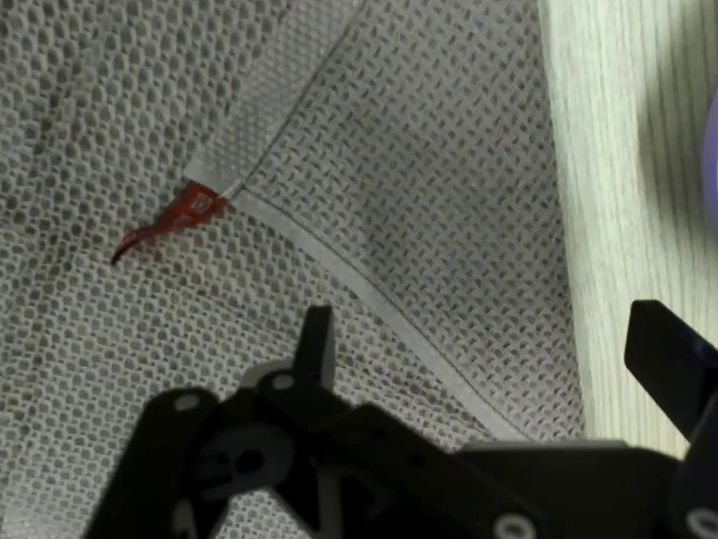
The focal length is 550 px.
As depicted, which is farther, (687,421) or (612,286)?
(612,286)

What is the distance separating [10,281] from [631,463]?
0.203 metres

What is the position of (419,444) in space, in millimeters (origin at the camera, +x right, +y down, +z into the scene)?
(10, 28, 87)

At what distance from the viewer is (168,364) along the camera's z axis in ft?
0.677

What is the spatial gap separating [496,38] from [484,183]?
42 mm

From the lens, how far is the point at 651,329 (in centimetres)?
14.0

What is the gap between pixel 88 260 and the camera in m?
0.194

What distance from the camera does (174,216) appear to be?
17.8 cm

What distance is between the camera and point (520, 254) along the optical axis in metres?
0.177

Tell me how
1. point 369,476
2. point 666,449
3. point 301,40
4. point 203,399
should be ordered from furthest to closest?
point 666,449 → point 301,40 → point 203,399 → point 369,476

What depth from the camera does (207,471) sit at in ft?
0.338

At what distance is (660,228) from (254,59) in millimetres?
149

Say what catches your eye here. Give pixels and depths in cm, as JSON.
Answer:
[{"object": "towel", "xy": [7, 261], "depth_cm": 19.6}, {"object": "small red tag", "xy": [182, 212], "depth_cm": 17.8}]

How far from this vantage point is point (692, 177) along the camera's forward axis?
183 mm

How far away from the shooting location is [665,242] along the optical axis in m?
0.190

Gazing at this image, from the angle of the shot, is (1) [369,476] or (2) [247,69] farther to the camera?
(2) [247,69]

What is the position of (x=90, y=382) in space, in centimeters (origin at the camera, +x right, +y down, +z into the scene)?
(-10.1, 4.3, 21.1)

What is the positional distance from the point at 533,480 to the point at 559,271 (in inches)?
4.24
